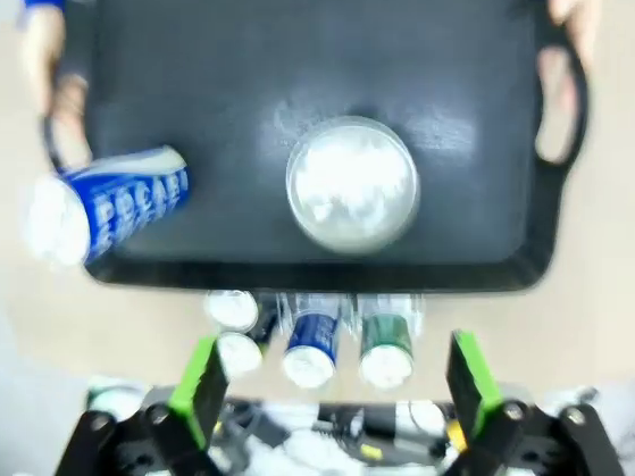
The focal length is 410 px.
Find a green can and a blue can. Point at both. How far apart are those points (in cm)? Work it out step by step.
Green can: pixel (385, 361), depth ≈ 35.5 cm
Blue can: pixel (310, 357), depth ≈ 36.0 cm
Difference across the image ≈ 6.8 cm
Depth difference = 36.0 - 35.5 = 0.5 cm
Straight-line distance = √(difference across the image² + depth difference²) = √(6.8² + 0.5²) = 6.8 cm
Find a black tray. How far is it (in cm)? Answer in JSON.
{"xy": [216, 43], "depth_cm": 29.9}
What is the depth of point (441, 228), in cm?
32.2
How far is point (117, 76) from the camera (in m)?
0.310
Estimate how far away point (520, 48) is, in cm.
28.2
